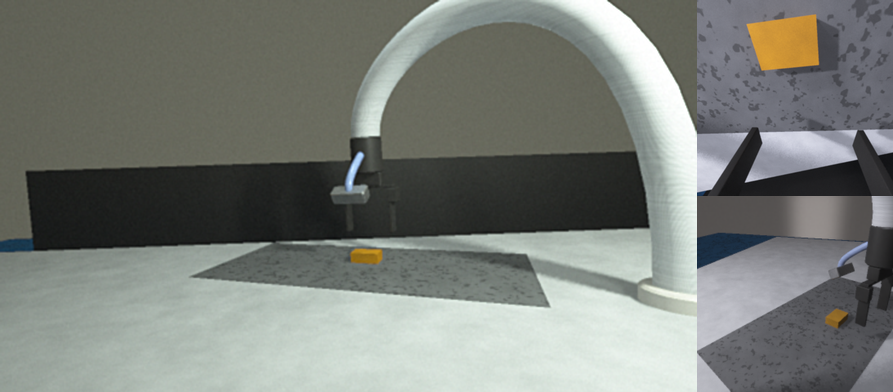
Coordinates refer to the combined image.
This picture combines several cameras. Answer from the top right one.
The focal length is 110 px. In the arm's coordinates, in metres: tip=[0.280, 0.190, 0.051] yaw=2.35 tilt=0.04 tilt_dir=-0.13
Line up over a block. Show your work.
Block: pixel (785, 42)
Spot straight below the gripper: (809, 109)
Gap right in the image ~ -0.020 m
Gap up in the image ~ 0.079 m
Image right, in the arm's axes = (cos(yaw), sin(yaw)) = (cos(2.35), sin(2.35)) = (-0.703, 0.711)
Image up, in the arm's axes = (-sin(yaw), cos(yaw)) = (-0.711, -0.703)
Move = gap right * image right + gap up * image up = -0.020 * (-0.703, 0.711) + 0.079 * (-0.711, -0.703) = (-0.042, -0.070) m
Goal = tip + move = (0.280, 0.190) + (-0.042, -0.070) = (0.238, 0.120) m
Distance to move = sqrt((-0.042)**2 + (-0.070)**2) = 0.082 m
Lined up already (within 0.02 m)? 0.082 >= 0.02, so no
